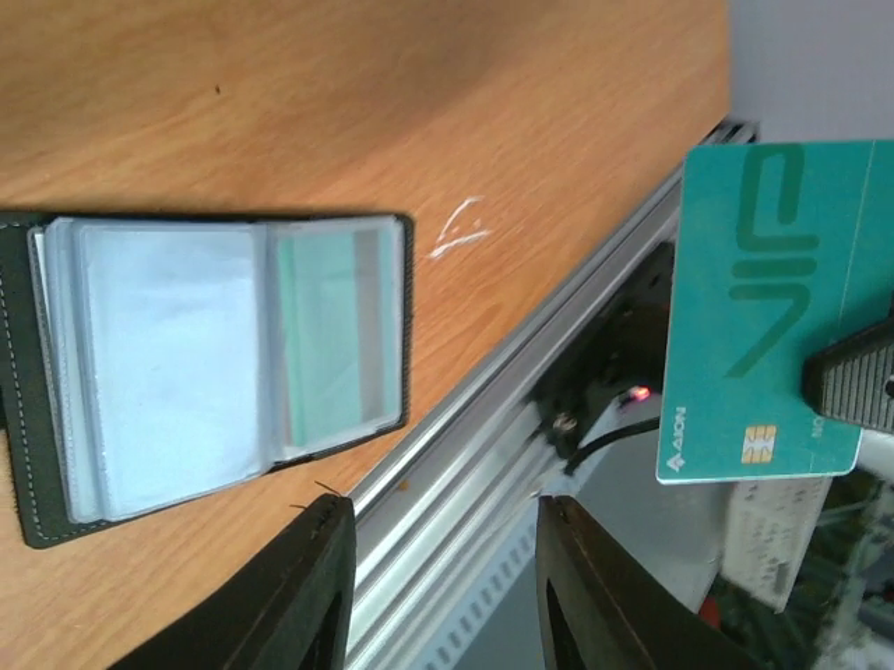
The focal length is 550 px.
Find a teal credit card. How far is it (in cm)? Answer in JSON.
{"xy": [784, 271], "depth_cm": 12.9}
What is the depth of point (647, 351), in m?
0.370
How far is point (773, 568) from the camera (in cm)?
73.3
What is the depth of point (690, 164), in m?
0.119
